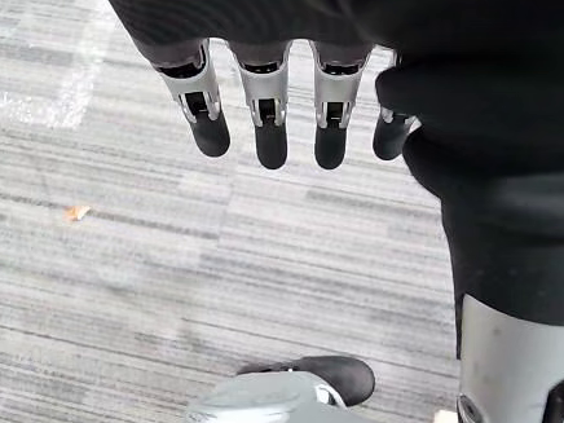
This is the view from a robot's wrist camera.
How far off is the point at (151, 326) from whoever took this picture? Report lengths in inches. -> 22.0 in
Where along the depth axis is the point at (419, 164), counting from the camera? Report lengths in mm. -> 71 mm
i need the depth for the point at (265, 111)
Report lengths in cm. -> 17.2 cm
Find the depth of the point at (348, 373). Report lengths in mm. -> 493 mm
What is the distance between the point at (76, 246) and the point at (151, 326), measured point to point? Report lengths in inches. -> 7.0 in
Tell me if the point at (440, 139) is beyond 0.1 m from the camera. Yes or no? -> no
